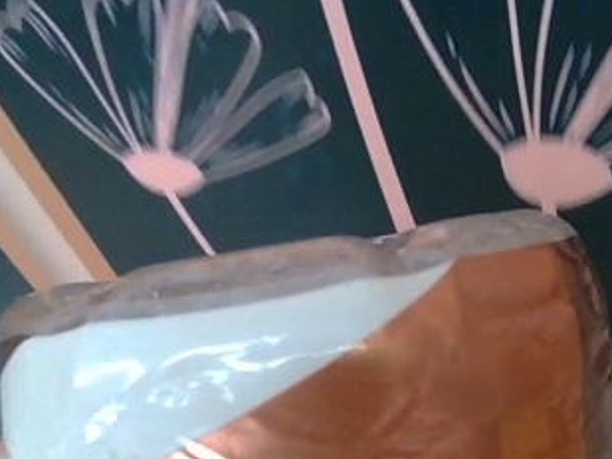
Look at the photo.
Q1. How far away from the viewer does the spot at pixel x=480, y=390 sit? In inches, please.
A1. 2.4 in

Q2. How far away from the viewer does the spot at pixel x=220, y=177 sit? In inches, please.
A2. 12.2 in

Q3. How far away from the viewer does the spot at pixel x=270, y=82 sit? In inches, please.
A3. 11.0 in

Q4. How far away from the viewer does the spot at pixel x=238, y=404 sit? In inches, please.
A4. 2.3 in

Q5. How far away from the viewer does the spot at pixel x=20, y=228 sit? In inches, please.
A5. 13.5 in

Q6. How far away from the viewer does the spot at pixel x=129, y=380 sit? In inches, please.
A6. 2.4 in

